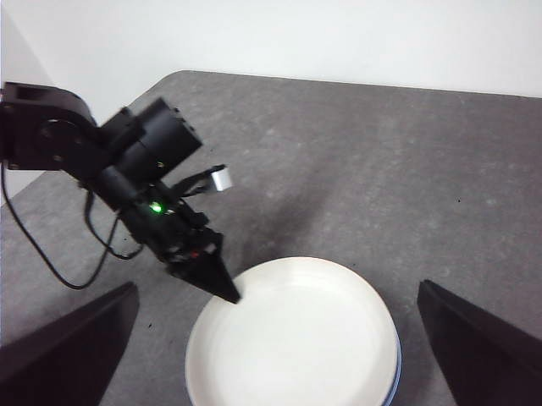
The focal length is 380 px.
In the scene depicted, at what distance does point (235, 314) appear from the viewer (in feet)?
1.427

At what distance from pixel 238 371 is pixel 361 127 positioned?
18.96 inches

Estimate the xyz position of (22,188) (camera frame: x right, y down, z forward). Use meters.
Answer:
(-0.544, -0.029, 0.818)

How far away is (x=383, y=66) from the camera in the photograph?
0.767 metres

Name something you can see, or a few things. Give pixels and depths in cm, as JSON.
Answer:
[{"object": "blue plate", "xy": [398, 369], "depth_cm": 34.1}, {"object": "white plate", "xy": [292, 337], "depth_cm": 41.0}, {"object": "grey desk", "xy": [381, 168], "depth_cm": 62.0}]

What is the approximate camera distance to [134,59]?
1.096 meters

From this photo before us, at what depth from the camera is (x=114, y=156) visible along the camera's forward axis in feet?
1.117

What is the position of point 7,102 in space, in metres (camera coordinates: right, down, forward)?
(-0.207, -0.076, 0.292)

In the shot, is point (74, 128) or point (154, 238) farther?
point (154, 238)

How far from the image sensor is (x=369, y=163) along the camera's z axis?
2.077 ft

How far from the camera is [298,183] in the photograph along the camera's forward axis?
63.5 centimetres

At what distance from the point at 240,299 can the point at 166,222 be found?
0.439 feet

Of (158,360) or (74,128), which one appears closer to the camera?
(74,128)

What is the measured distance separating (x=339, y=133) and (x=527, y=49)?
1.078 feet

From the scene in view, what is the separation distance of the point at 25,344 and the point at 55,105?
0.280 metres

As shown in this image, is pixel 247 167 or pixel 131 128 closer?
pixel 131 128

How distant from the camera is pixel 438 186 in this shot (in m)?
0.569

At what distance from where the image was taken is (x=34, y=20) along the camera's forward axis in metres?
1.177
